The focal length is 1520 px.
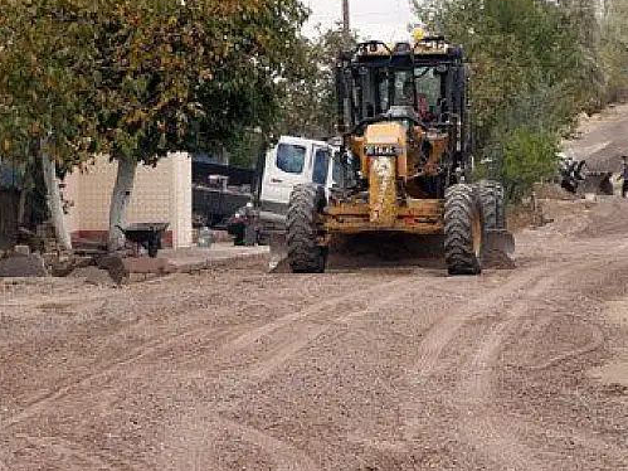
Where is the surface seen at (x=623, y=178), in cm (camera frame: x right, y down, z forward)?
(1119, -207, 5455)

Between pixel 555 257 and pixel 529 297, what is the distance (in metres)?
9.28

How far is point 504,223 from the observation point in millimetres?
24805

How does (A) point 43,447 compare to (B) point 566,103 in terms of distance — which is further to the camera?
(B) point 566,103

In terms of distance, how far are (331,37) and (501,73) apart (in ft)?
17.7

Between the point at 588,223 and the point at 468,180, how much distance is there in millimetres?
17079

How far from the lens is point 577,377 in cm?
1201

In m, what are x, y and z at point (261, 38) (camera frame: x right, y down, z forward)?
(-0.83, -3.11, 23.97)

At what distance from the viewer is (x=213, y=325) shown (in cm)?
1497

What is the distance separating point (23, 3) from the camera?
1794cm

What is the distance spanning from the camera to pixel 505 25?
51.5m

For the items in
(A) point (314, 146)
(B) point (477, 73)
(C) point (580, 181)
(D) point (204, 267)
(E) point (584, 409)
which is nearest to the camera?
(E) point (584, 409)

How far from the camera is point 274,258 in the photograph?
75.2 ft

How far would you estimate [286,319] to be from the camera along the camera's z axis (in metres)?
15.4

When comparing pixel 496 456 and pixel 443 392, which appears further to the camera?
pixel 443 392

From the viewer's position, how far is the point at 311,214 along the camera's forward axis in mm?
21777

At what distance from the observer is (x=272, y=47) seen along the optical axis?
81.9ft

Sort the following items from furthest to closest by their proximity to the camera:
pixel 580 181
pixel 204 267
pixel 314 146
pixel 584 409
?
1. pixel 580 181
2. pixel 314 146
3. pixel 204 267
4. pixel 584 409

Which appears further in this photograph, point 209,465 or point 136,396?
point 136,396

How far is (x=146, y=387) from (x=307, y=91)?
35.0 meters

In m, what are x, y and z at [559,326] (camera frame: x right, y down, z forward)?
(2.48, 0.92, 15.28)

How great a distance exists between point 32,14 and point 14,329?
4.76 metres

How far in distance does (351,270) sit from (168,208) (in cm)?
1151
